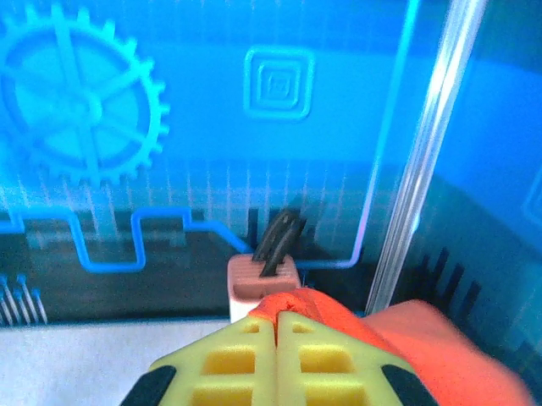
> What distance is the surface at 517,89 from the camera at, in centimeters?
42.2 centimeters
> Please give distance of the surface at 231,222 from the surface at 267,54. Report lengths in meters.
0.320 meters
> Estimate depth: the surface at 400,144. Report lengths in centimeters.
61.8 centimeters
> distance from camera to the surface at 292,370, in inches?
2.4 inches
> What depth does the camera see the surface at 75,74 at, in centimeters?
51.3 centimeters
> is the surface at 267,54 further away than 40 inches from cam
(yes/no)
No
